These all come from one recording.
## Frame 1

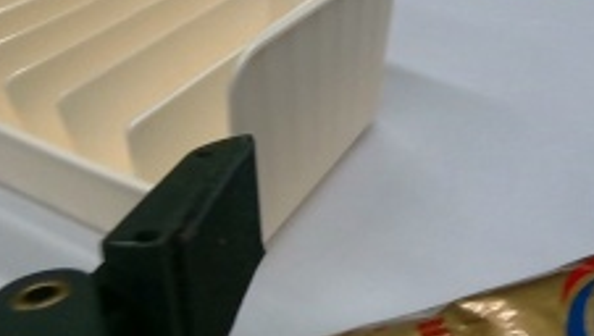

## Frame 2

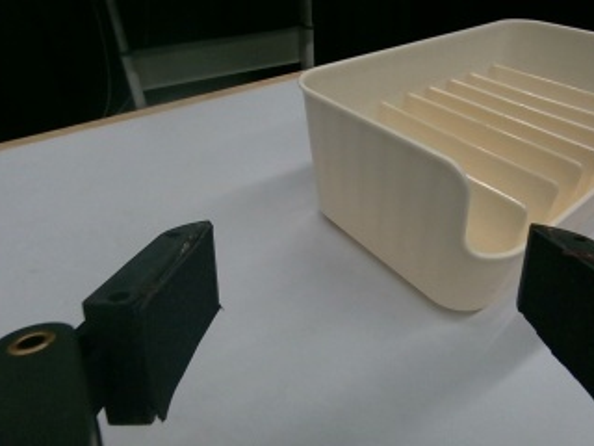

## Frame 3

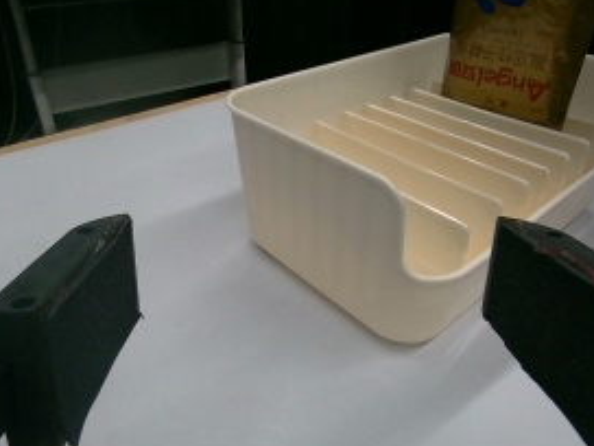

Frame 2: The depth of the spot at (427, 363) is nineteen centimetres.
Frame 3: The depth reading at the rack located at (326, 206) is twenty-two centimetres.
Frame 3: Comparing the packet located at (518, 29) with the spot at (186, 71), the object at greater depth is the spot at (186, 71).
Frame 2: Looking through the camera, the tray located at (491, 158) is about twenty-two centimetres away.
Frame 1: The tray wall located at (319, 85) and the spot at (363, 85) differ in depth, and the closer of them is the tray wall located at (319, 85).
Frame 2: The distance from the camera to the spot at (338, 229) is twenty-seven centimetres.
